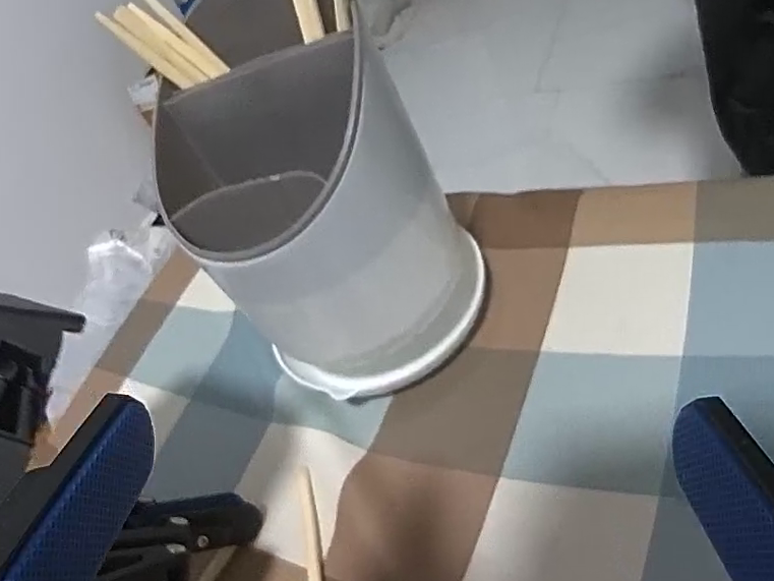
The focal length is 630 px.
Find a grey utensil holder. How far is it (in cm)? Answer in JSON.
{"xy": [295, 179], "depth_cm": 23.4}
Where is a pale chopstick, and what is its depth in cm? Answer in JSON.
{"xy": [306, 487], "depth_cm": 25.9}
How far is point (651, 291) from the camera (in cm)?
27.0
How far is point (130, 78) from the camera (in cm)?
121.2
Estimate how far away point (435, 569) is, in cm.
21.2
